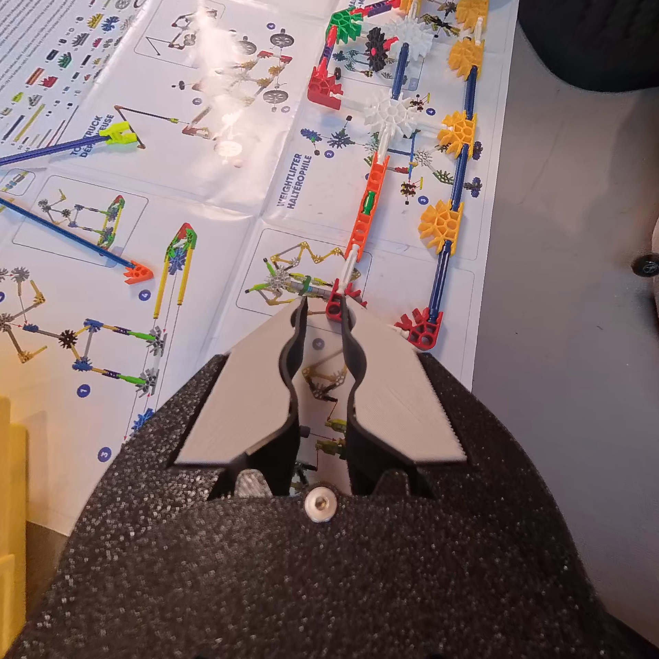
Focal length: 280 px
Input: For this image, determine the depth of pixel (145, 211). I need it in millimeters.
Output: Looks like 175 millimeters.
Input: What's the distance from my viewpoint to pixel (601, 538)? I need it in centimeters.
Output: Around 13.2 centimeters.
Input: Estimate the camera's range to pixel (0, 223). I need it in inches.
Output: It's roughly 6.7 inches from the lens.
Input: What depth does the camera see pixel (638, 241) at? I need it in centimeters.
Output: Roughly 17.4 centimeters.
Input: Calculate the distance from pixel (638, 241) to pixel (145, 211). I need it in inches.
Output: Close to 12.3 inches.
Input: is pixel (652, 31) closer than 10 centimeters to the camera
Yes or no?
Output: no
